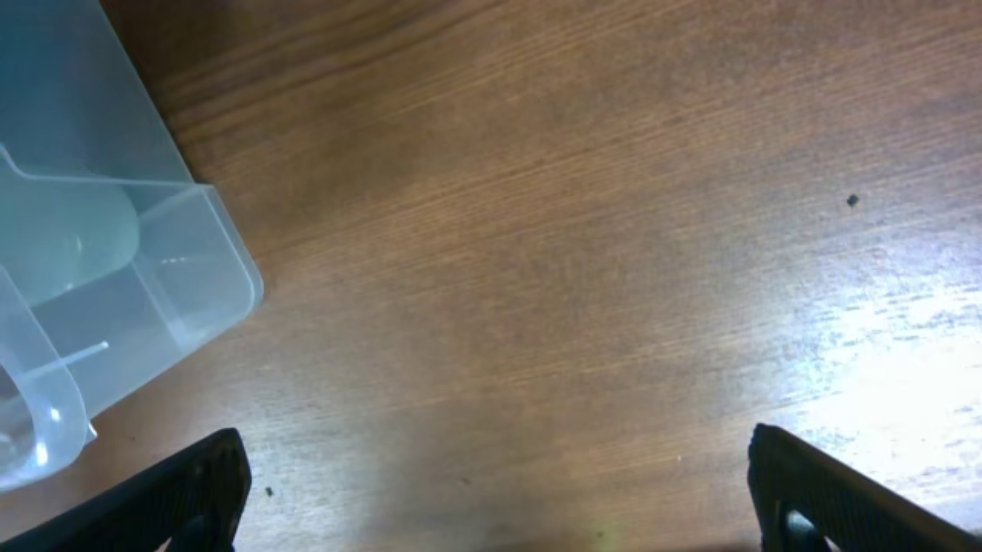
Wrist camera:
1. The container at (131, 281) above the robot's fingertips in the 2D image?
Yes.
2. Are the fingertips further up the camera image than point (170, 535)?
Yes.
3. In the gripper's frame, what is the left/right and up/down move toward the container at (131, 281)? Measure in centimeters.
Go 21.6 cm left and 5.6 cm down.
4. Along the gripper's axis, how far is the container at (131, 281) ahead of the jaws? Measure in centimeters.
Roughly 19.6 cm.
